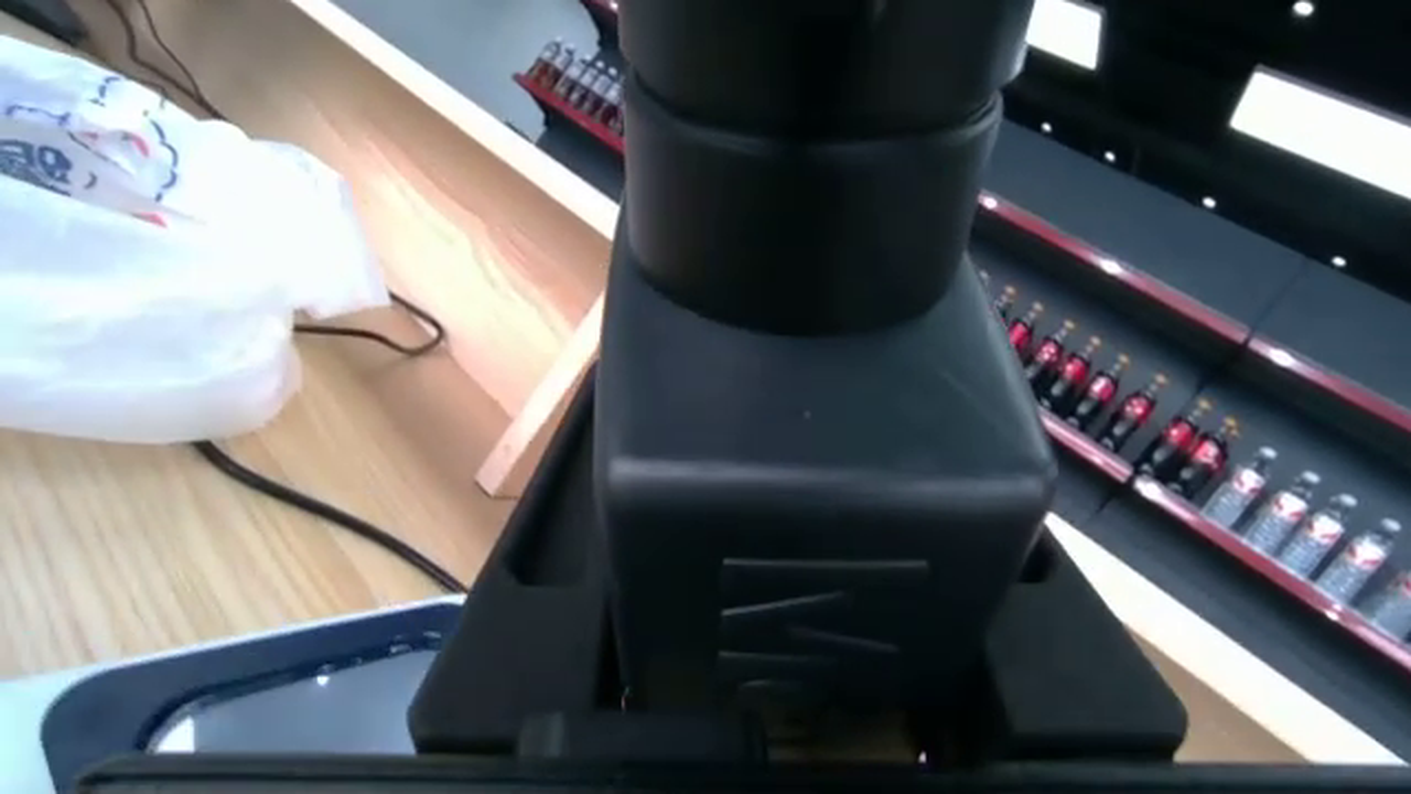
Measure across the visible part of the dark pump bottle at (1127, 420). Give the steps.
True size ≈ 20.5 cm
Endpoints: (1108, 449), (1159, 375)
Size in pixels = sqrt((1159 - 1108)^2 + (449 - 375)^2) = 90 px
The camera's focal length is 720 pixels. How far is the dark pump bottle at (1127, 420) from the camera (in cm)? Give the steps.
Depth = focal length * true size / size in pixels = 720 * 20.5 / 90 = 164.0 cm
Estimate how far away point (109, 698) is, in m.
0.10
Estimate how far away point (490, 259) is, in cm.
56.0
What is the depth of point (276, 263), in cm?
25.2
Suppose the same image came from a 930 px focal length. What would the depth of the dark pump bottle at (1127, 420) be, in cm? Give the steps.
Depth = focal length * true size / size in pixels = 930 * 20.5 / 90 = 211.8 cm
